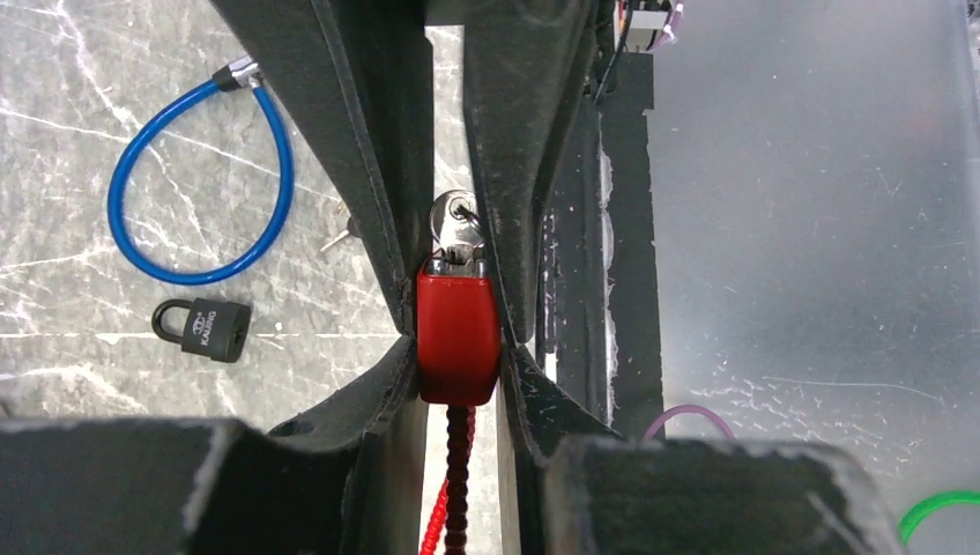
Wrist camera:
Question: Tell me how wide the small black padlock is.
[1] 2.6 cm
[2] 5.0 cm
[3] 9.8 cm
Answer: 2

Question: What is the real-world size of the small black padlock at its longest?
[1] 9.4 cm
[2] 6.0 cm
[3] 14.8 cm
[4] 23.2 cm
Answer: 1

